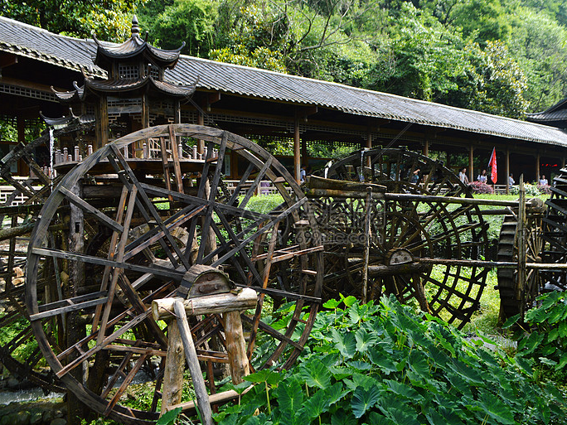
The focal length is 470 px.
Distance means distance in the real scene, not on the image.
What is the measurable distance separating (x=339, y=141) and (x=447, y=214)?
1298 cm

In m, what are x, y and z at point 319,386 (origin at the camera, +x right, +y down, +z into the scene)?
(0.27, 1.32, 3.55)

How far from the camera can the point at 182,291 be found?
4.71 metres

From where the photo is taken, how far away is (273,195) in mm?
16145

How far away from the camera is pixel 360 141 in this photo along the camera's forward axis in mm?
20492

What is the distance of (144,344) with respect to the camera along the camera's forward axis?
18.2ft

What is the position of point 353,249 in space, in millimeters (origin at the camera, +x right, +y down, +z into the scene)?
(1203, 639, 8023)

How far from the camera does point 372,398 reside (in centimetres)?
343

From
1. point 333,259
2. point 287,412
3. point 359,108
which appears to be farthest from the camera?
point 359,108

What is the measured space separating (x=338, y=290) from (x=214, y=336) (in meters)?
2.25

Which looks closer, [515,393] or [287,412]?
[287,412]

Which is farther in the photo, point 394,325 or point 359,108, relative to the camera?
point 359,108

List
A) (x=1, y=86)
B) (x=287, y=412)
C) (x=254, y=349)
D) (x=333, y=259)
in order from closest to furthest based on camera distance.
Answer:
(x=287, y=412) < (x=254, y=349) < (x=333, y=259) < (x=1, y=86)

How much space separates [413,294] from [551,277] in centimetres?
311

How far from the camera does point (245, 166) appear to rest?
70.0ft

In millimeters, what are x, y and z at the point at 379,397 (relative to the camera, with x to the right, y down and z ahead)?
(708, 1366, 3430)

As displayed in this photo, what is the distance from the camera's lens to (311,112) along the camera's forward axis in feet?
53.1

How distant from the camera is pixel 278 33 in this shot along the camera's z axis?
91.0ft

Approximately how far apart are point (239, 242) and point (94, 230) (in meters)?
4.66

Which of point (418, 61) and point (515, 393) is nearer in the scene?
point (515, 393)

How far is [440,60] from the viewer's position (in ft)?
99.4

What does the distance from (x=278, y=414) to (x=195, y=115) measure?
11769 millimetres

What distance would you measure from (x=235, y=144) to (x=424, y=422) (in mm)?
3441
